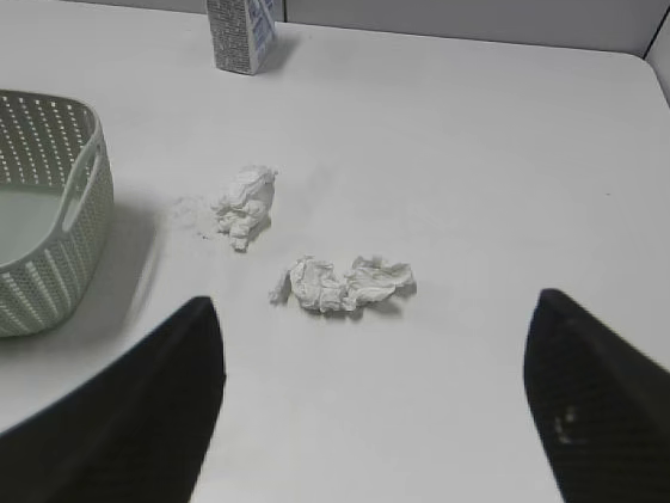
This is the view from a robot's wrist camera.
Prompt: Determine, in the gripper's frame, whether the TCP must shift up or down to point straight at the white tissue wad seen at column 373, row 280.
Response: Down

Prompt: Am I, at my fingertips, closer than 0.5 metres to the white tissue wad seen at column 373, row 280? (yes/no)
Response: Yes

